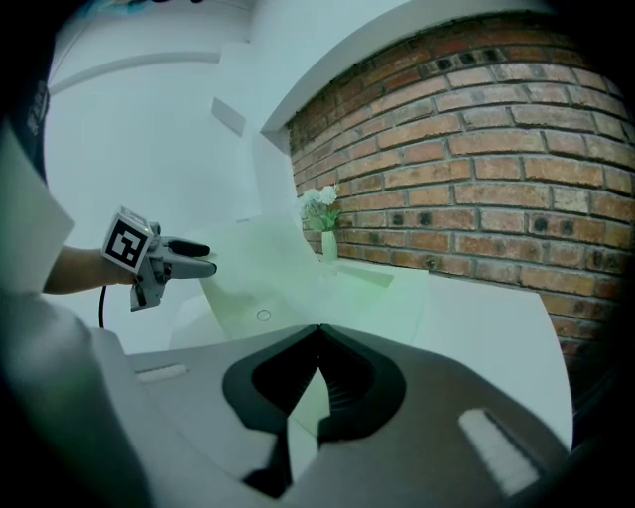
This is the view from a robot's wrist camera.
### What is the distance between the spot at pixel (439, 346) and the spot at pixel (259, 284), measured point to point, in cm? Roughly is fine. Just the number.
35

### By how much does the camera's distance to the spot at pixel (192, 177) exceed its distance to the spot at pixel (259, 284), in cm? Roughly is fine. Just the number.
23

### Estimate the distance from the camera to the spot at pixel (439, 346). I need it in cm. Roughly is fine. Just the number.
16

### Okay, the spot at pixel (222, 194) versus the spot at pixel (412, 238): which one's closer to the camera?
spot at pixel (412, 238)

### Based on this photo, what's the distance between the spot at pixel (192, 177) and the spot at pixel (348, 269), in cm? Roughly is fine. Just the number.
81

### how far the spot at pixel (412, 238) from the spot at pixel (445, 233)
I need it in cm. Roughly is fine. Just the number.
9

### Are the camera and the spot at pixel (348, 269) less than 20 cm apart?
No.

